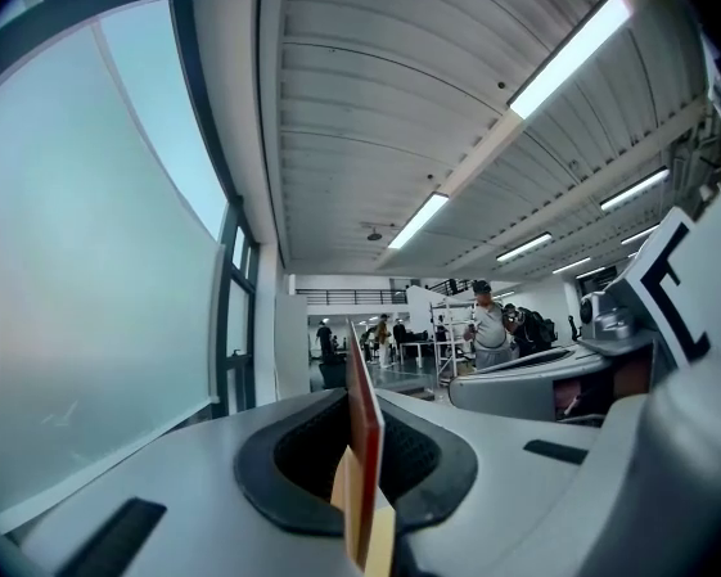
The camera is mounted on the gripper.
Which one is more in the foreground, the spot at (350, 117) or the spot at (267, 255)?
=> the spot at (350, 117)
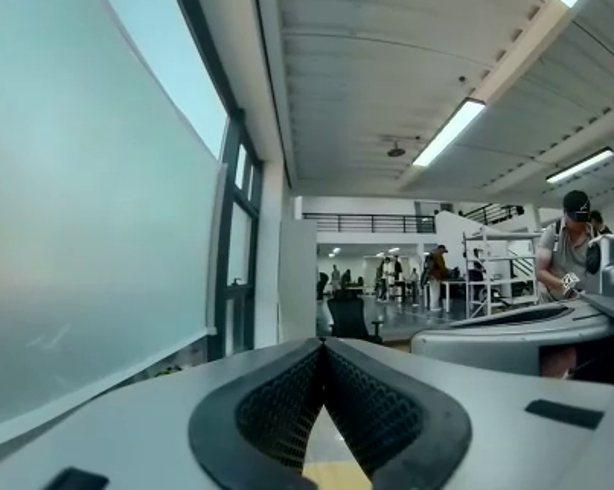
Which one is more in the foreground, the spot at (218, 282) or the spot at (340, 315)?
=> the spot at (218, 282)
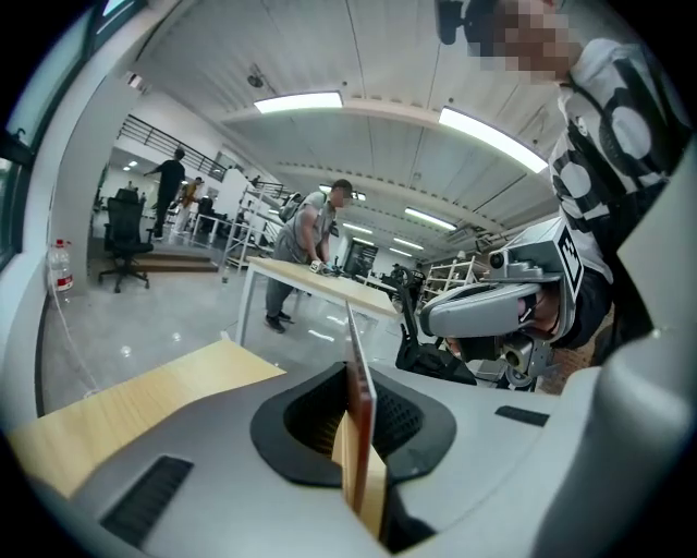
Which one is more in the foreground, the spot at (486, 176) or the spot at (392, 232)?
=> the spot at (486, 176)
